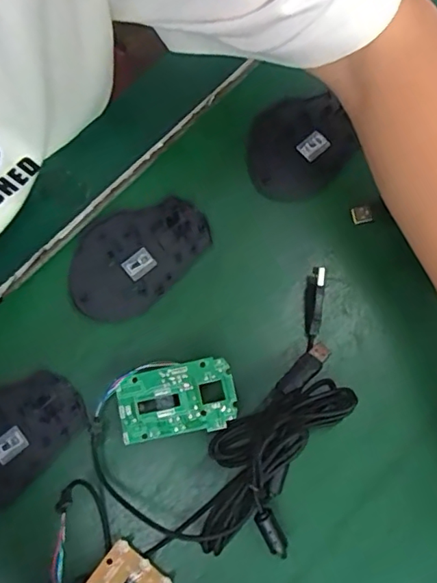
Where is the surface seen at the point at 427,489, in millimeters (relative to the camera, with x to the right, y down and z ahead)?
(133, 126, 326)

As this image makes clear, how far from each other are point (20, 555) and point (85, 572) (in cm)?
6.4

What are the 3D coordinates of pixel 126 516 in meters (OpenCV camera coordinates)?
(-0.061, 0.148, 0.338)

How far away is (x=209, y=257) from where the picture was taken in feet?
1.245

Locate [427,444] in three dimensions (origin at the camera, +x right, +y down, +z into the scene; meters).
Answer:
(0.136, 0.100, 0.335)

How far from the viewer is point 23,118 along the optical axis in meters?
0.310

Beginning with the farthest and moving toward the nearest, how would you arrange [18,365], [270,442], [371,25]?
1. [18,365]
2. [270,442]
3. [371,25]

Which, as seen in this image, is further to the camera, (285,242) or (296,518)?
(285,242)

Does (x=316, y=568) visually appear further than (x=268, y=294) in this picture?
No

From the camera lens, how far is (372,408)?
1.145ft

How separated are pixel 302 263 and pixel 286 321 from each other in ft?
0.147

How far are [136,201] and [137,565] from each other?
0.251m

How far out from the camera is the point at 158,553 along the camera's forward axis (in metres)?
0.330

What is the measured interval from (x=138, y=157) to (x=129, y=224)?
0.184 ft

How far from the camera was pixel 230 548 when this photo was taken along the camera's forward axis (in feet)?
1.085

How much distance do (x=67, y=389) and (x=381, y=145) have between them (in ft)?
0.849

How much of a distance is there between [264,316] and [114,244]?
12.2cm

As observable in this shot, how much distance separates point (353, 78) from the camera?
0.302 m

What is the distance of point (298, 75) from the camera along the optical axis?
414mm

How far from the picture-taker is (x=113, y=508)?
1.110ft

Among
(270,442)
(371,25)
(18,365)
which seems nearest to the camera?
(371,25)

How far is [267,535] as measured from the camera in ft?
1.023

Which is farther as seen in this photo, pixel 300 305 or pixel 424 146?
pixel 300 305
